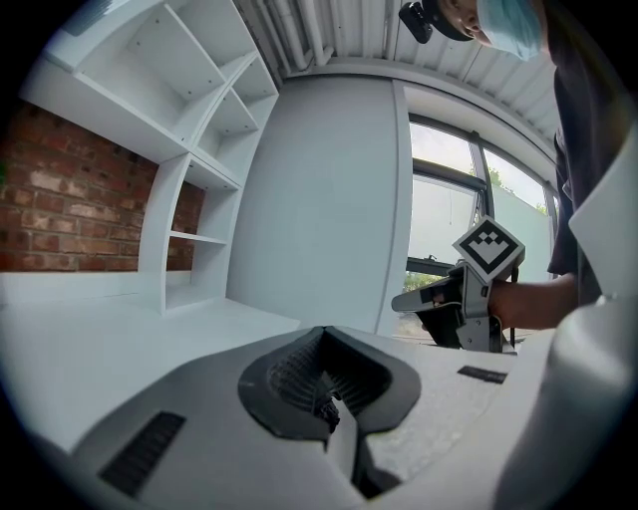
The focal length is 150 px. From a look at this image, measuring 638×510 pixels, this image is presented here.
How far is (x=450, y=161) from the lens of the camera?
107.3cm

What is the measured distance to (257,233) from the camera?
3.125 ft

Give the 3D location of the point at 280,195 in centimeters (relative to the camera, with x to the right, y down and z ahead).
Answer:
(-26.8, -38.4, 94.4)

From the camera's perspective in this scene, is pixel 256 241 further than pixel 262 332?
Yes

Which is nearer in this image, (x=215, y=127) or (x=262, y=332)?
(x=262, y=332)

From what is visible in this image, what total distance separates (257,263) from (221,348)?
678mm

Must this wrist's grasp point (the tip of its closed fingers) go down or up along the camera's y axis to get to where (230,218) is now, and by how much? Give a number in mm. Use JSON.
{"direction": "up", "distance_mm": 209}

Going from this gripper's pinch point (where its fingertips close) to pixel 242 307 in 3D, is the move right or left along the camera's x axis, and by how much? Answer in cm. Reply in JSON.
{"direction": "left", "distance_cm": 34.0}

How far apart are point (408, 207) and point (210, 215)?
108.5 cm

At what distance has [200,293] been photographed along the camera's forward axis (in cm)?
55.8

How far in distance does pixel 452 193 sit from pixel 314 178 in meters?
1.28

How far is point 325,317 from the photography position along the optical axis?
2.850 feet

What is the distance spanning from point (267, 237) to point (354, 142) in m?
0.88

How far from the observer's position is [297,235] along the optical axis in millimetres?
914

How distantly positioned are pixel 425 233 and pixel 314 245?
0.95 metres

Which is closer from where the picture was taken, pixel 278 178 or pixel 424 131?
pixel 278 178

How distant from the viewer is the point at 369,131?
887 mm

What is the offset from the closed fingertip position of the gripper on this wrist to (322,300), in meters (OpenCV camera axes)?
(0.000, 0.225, 0.766)

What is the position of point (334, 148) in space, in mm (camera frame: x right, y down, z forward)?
(91, -720, 912)

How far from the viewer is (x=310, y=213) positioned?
0.91 meters

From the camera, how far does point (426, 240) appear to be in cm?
112.3

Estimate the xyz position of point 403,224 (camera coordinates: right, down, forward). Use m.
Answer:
(0.489, -0.174, 0.828)

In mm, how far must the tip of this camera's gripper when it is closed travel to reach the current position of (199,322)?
499

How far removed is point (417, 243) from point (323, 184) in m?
0.89

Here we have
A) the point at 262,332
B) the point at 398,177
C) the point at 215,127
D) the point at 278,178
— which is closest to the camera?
the point at 262,332

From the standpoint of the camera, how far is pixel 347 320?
850 millimetres

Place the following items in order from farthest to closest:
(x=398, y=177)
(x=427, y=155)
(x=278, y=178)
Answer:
(x=427, y=155) > (x=278, y=178) > (x=398, y=177)
